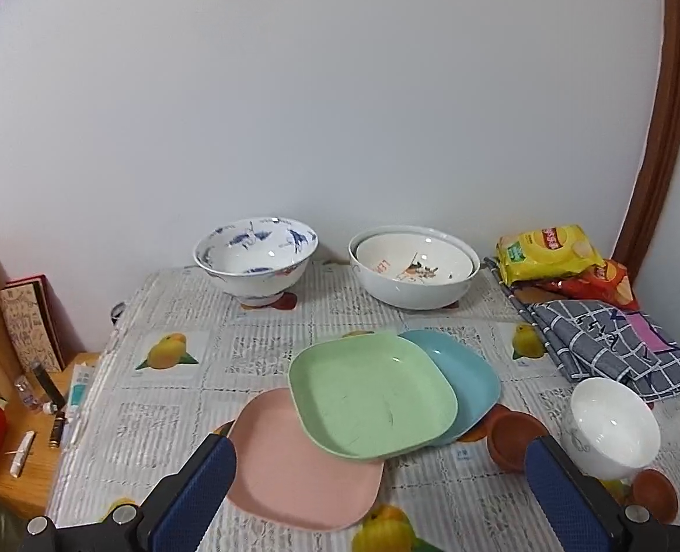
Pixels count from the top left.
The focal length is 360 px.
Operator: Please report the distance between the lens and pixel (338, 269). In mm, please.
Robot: 609 mm
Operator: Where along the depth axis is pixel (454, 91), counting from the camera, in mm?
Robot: 505 mm
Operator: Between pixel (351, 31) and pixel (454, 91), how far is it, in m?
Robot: 0.187 m
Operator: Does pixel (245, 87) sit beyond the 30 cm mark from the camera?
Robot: yes
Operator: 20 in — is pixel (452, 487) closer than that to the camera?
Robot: yes
